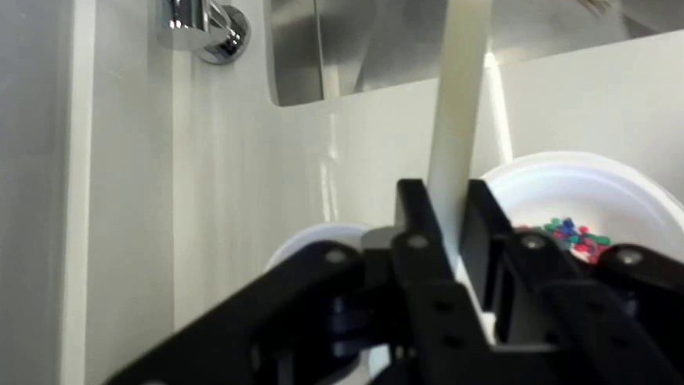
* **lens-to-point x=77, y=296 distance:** 381 millimeters
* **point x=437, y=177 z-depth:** 160 millimeters
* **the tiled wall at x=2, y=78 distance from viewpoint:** 353 millimeters
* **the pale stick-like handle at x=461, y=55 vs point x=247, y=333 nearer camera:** point x=247, y=333
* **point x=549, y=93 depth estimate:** 416 millimeters
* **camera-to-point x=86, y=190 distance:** 393 millimeters
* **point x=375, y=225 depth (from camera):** 437 millimeters
